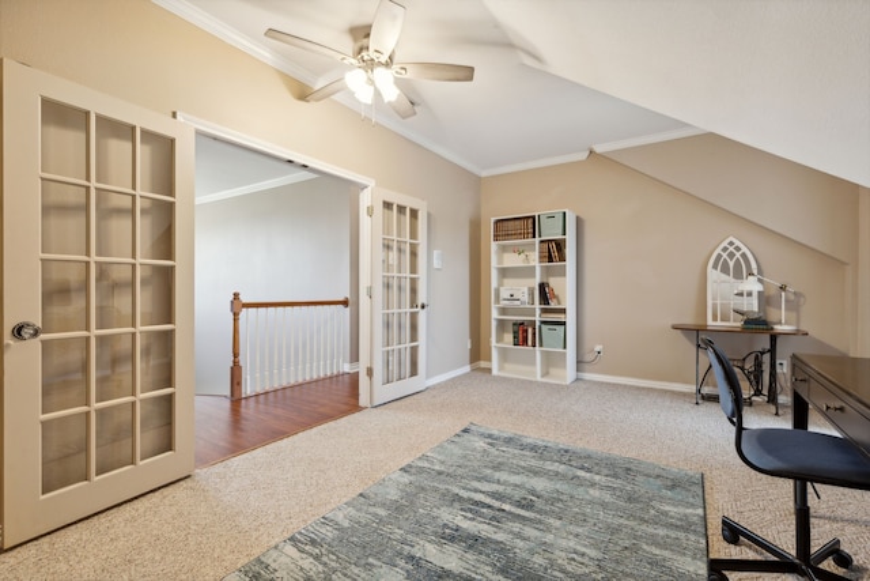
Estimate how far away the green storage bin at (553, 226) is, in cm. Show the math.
Opposite edges: (538, 224), (565, 224)
True span ≈ 31.0 cm
Span in the image = 565 - 538 = 27 px
Focal length ≈ 380 px
Distance from the camera = focal length × true span / span in the image = 380 × 31.0 / 27 = 436.3 cm
